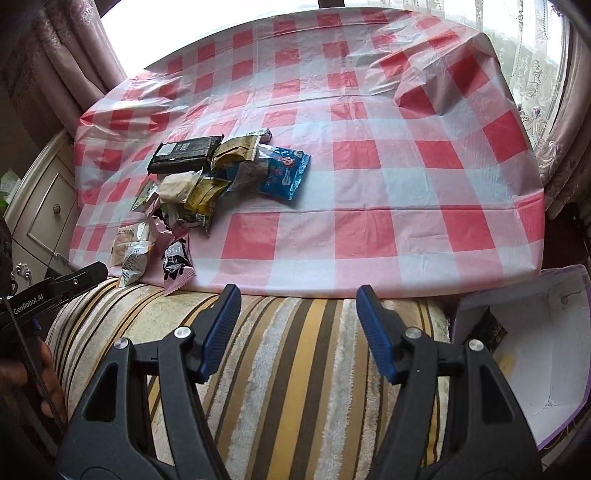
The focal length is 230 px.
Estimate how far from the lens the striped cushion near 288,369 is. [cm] The camera is 11.0 centimetres from the striped cushion near 288,369.
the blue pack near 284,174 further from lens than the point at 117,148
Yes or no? no
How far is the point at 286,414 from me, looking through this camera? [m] About 0.089 metres.
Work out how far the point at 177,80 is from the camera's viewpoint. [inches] About 18.4 inches.
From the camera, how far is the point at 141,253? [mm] Roughly 204 millimetres from the viewpoint.
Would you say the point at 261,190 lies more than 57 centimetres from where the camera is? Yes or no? no
